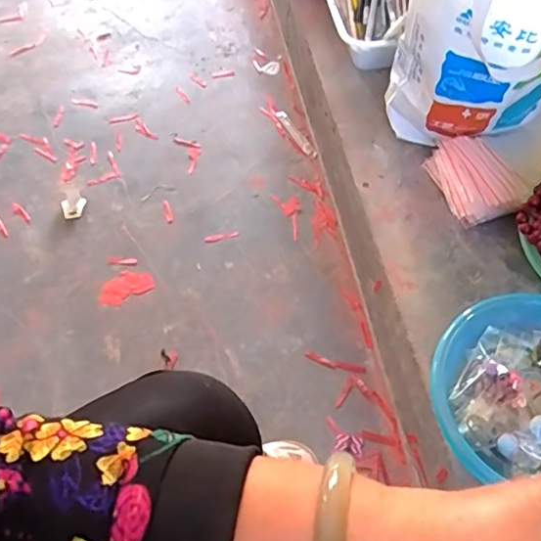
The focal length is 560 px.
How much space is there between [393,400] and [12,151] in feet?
2.963

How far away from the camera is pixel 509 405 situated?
1.931 feet

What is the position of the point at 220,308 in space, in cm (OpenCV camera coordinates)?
(-8.1, 6.2, 94.3)

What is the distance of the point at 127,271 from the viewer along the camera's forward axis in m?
1.000

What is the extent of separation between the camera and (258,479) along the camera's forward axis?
268mm

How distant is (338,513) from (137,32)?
135.4 cm

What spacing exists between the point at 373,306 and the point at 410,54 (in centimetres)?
36.9

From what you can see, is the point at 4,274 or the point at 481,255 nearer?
the point at 481,255

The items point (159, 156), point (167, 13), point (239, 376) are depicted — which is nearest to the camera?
point (239, 376)

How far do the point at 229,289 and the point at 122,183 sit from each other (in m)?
0.332

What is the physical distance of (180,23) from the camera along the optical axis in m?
1.361

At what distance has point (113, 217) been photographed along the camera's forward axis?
1064 millimetres

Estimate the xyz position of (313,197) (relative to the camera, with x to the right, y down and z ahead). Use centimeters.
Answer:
(8.3, -14.1, 105.4)

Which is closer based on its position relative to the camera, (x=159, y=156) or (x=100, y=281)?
(x=100, y=281)

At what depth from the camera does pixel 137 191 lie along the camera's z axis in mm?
1093

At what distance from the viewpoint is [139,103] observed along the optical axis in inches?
48.03

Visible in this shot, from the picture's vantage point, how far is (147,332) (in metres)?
0.932

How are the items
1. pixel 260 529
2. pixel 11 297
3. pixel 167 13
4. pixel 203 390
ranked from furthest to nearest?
pixel 167 13 > pixel 11 297 > pixel 203 390 > pixel 260 529

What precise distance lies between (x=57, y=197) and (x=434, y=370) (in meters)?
0.796

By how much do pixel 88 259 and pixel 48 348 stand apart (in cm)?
17.1

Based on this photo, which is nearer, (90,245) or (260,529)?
(260,529)

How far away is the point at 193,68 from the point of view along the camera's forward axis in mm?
1260

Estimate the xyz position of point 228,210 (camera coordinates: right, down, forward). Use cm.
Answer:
(-7.7, -11.3, 105.0)
